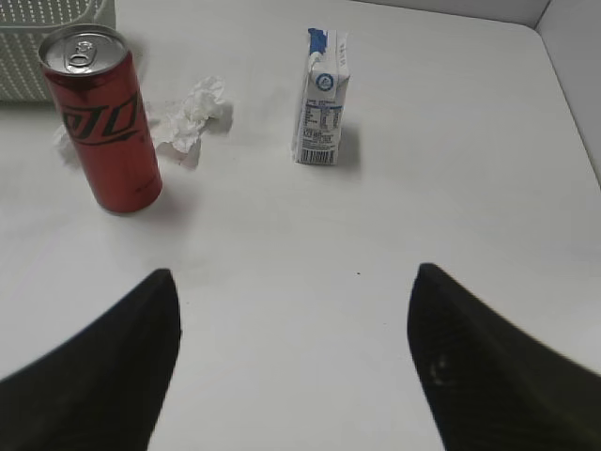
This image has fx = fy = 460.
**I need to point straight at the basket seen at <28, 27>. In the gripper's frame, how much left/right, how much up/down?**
left: 21.2 cm and up: 5.1 cm

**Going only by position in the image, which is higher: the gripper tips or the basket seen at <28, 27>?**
the basket seen at <28, 27>

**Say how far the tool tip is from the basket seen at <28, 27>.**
37.7 cm

